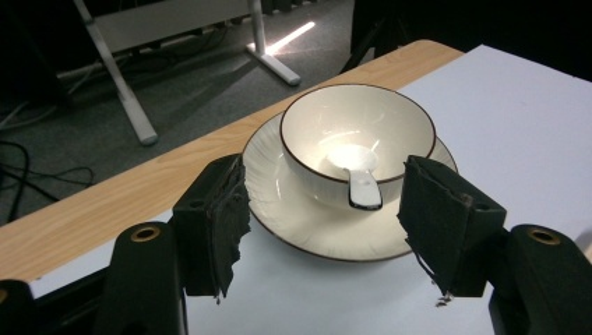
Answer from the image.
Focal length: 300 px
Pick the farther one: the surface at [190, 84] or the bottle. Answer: No bottle in view.
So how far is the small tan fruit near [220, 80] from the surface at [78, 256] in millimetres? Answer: Not in the image.
need distance the surface at [331, 56] to the white spoon near [363, 189]
Give it in millimetres. Answer: Roughly 1752 millimeters.
Can you tell me which is farther away, the surface at [63, 303] or the surface at [236, 321]? Answer: The surface at [236, 321].
Range to the surface at [218, 145] in millimetres? Answer: Roughly 353 millimeters.
